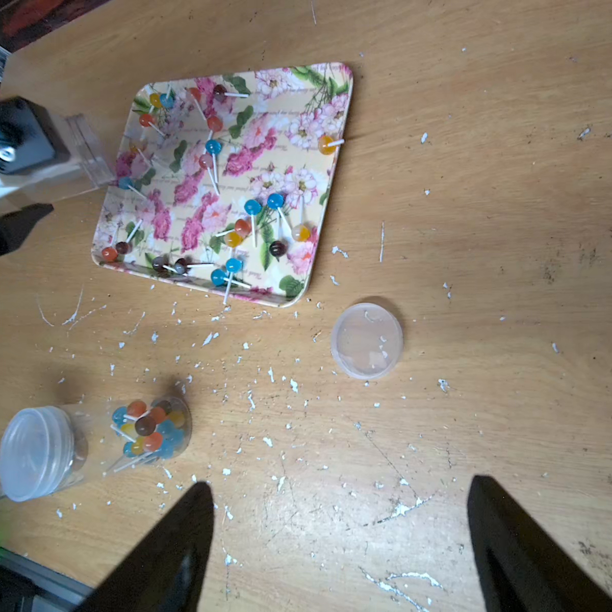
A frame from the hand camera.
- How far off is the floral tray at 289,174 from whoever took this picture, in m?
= 0.324
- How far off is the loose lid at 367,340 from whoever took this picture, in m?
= 0.268
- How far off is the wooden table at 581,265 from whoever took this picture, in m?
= 0.223
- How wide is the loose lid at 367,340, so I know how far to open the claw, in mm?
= 59
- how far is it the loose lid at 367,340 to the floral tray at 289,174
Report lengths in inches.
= 6.6
